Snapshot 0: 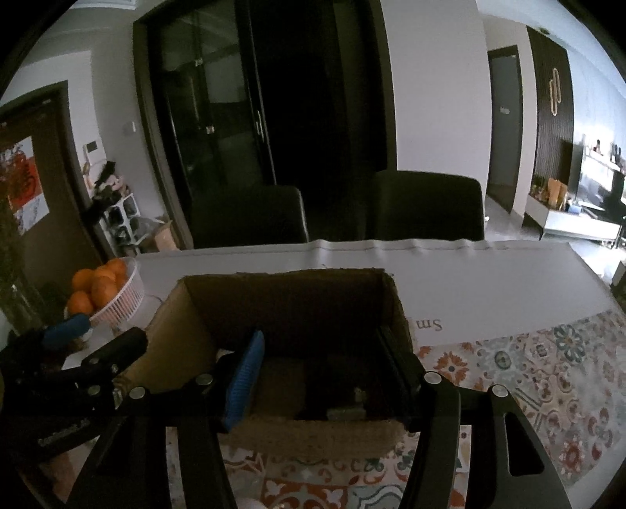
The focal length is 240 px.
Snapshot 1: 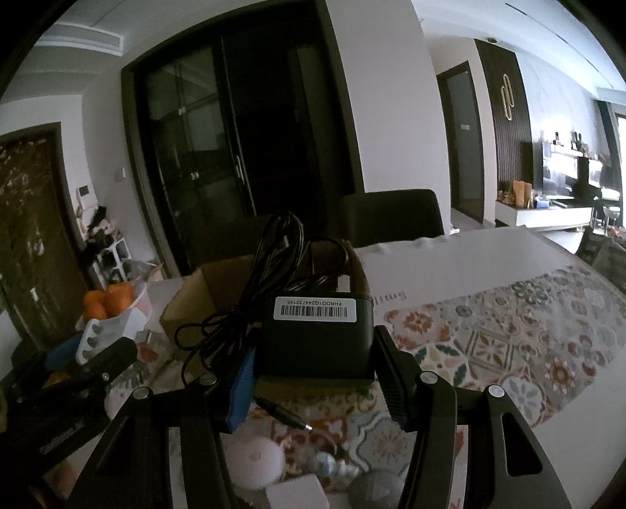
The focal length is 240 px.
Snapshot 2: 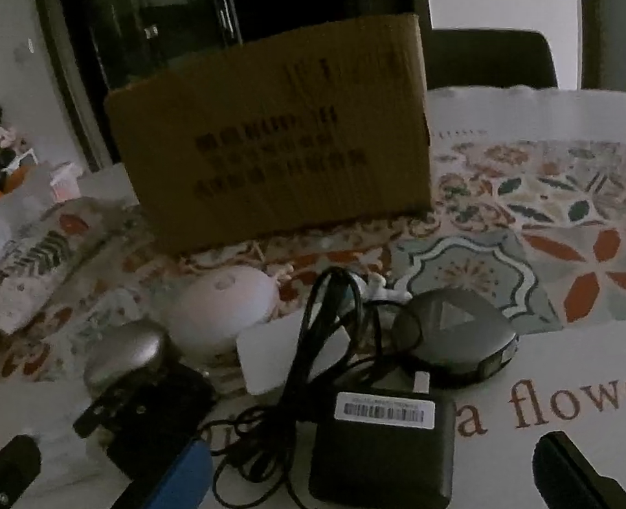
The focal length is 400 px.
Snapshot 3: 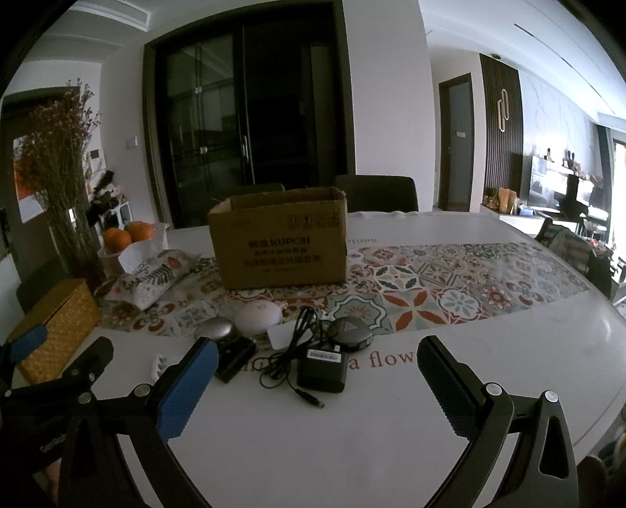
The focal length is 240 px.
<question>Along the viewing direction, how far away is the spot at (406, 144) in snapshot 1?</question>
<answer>124 cm</answer>
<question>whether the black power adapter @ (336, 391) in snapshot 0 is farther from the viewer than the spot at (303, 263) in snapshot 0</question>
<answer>no</answer>
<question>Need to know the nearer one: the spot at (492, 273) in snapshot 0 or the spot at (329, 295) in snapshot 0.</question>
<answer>the spot at (329, 295) in snapshot 0</answer>
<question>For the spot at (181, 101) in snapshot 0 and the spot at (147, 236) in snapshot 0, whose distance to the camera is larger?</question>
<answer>the spot at (147, 236) in snapshot 0</answer>
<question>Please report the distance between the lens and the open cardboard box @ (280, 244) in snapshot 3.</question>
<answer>39 cm</answer>
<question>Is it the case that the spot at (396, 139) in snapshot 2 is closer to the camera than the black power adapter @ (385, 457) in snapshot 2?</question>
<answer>no</answer>
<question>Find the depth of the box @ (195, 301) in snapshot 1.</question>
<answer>31 cm</answer>
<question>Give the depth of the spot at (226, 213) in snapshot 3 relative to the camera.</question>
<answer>36 cm</answer>
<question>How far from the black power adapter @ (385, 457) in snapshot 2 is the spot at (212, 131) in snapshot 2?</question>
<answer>23 cm</answer>
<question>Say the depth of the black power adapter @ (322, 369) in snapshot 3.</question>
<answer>24 cm</answer>
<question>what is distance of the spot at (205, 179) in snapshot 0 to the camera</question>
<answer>144 cm</answer>
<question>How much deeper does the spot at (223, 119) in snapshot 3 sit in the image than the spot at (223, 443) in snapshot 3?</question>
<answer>122 cm</answer>
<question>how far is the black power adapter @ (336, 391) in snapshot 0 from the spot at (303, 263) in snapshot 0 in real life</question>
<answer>30 cm</answer>
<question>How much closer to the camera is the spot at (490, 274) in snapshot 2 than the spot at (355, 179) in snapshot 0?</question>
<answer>119 cm</answer>
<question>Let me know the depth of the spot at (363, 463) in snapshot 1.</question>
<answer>19 cm</answer>
